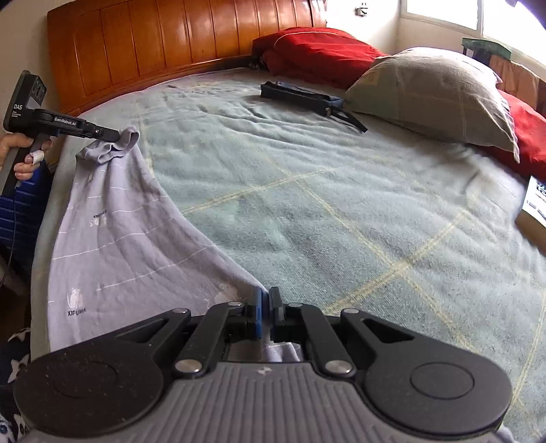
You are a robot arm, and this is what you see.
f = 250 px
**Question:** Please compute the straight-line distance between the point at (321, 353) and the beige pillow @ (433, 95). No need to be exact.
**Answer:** Roughly 56 centimetres

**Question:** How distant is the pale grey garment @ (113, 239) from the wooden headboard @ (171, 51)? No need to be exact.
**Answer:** Roughly 105 centimetres

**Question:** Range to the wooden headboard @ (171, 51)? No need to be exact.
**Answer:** Roughly 84 centimetres

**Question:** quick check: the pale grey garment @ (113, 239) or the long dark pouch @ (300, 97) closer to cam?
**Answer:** The pale grey garment

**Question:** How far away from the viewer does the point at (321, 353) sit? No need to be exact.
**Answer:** Roughly 6 centimetres

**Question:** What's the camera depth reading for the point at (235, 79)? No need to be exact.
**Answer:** Roughly 81 centimetres

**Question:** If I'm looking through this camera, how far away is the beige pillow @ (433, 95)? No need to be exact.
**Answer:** Roughly 38 centimetres

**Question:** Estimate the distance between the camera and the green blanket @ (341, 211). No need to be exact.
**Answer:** Roughly 25 centimetres

